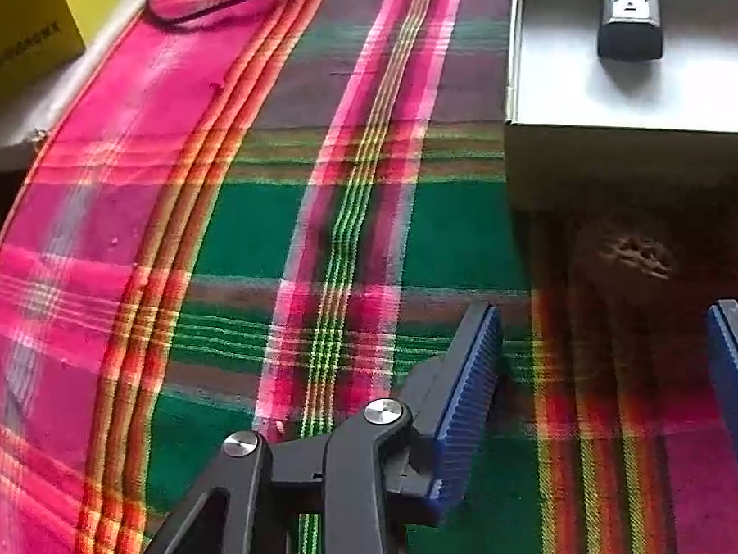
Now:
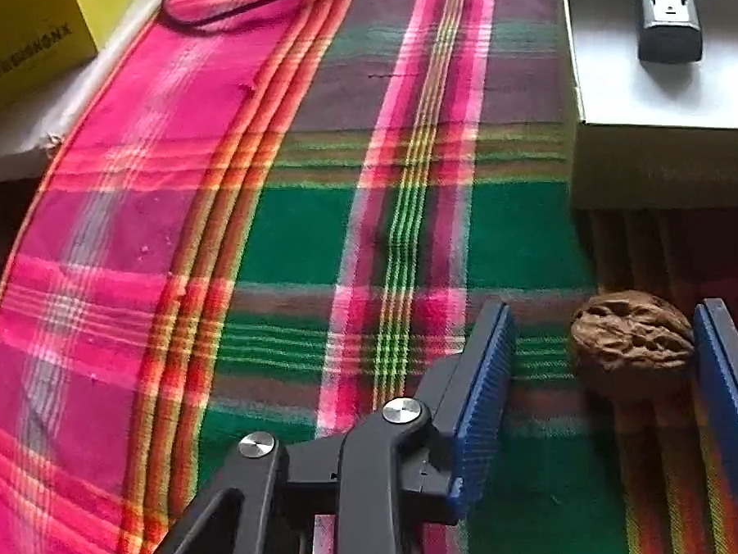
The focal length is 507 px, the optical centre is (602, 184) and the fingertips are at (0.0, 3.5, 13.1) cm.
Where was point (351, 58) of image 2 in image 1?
[316, 56]
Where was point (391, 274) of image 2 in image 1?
[331, 270]
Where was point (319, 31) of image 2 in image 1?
[289, 29]
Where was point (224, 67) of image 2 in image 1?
[197, 64]
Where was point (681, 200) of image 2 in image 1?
[625, 202]
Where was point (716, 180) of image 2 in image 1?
[663, 183]
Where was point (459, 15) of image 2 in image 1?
[424, 12]
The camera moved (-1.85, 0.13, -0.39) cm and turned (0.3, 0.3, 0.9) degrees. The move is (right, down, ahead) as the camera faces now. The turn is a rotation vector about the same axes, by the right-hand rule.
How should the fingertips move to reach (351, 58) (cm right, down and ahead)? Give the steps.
Same point in image 1: (316, 56)
Lens distortion: too large to triangulate
Depth by eye ≈ 19.2 cm
Right of the camera ≈ -10.7 cm
Down from the camera ≈ -5.4 cm
From the fingertips = (right, down, depth) - fingertips = (-10.7, -5.4, 19.2) - (0.0, 3.5, 13.1) = (-10.7, -8.9, 6.1) cm
Between the fingers? no
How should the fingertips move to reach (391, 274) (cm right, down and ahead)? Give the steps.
Same point in image 1: (331, 270)
Lens distortion: too large to triangulate
Depth by eye ≈ 13.3 cm
Right of the camera ≈ -6.0 cm
Down from the camera ≈ 2.6 cm
From the fingertips = (right, down, depth) - fingertips = (-6.0, 2.6, 13.3) - (0.0, 3.5, 13.1) = (-6.0, -0.9, 0.2) cm
Between the fingers? no
